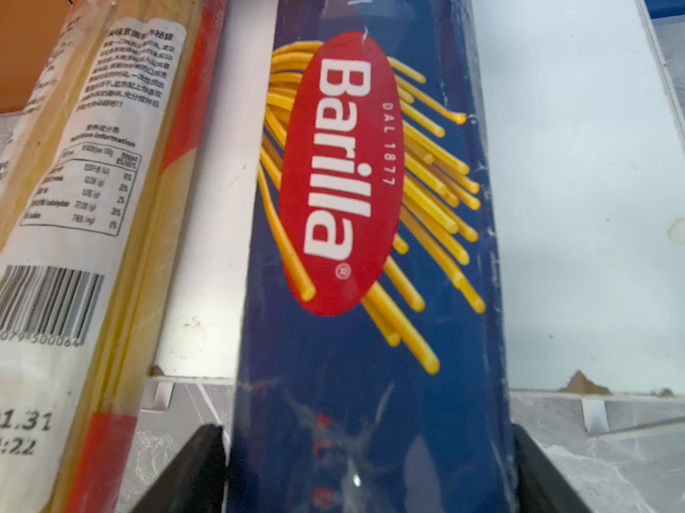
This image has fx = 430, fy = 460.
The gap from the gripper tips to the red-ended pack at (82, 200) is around 0.11 metres.
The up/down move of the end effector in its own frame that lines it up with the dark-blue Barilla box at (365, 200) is 0.04 metres up.
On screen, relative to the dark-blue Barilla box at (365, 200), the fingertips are lower.
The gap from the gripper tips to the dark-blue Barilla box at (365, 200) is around 0.05 metres.
